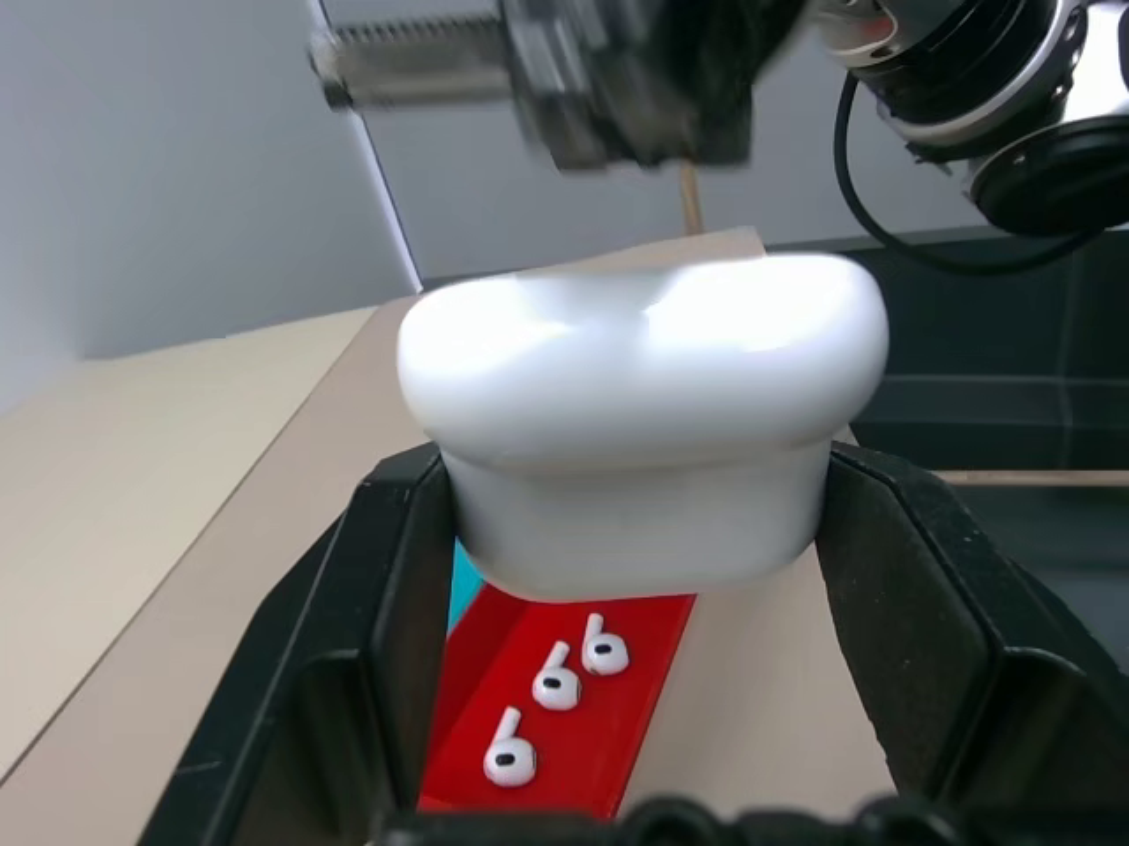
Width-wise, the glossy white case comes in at 0.045 metres.
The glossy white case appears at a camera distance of 0.074 metres.
